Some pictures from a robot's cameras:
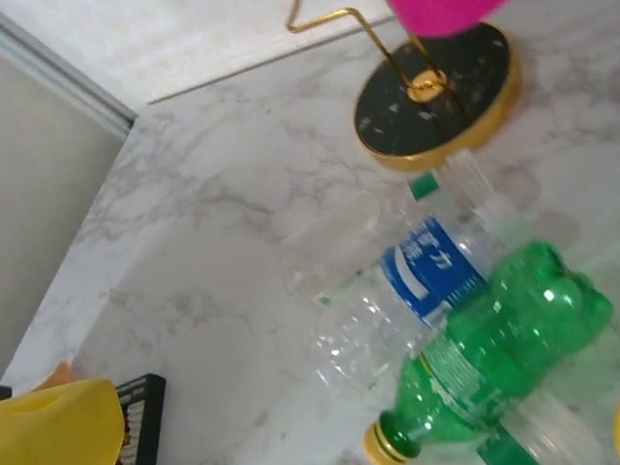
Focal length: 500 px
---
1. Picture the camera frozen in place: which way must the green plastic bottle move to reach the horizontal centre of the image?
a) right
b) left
b
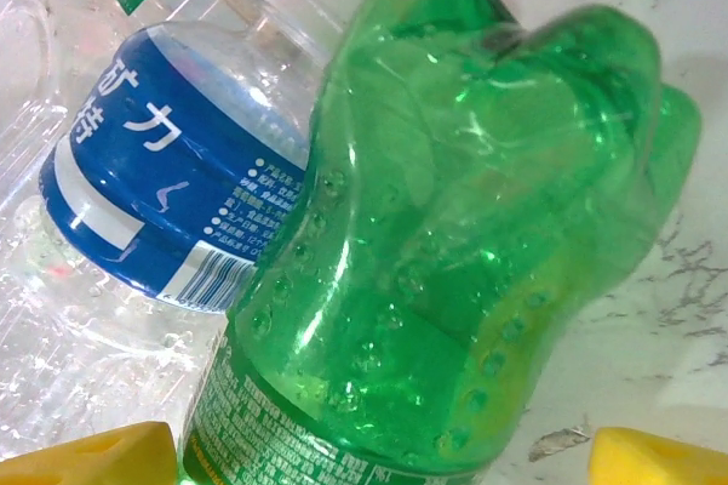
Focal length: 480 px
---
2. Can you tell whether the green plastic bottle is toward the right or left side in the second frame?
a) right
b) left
a
